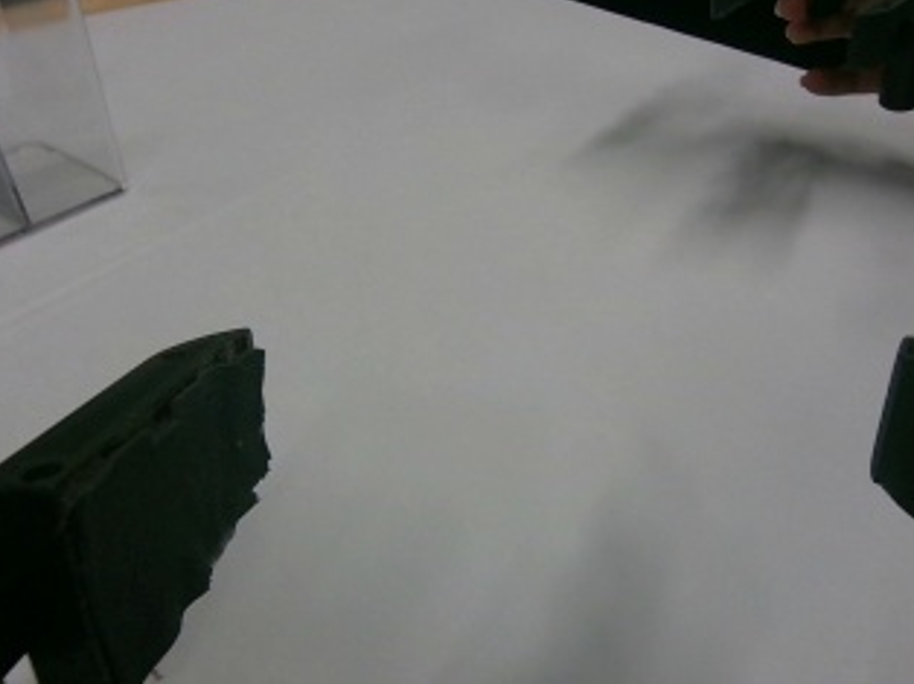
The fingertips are 72 millimeters off the table.
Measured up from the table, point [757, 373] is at 0 millimeters.
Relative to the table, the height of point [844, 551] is 0 millimeters.
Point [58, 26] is 66 millimeters above the table.
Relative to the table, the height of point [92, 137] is 27 millimeters.
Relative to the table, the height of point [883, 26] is 100 millimeters.
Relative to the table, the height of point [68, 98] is 43 millimeters.
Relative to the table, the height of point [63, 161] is 22 millimeters.
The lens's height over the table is 152 millimeters.
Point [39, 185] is 16 millimeters above the table.
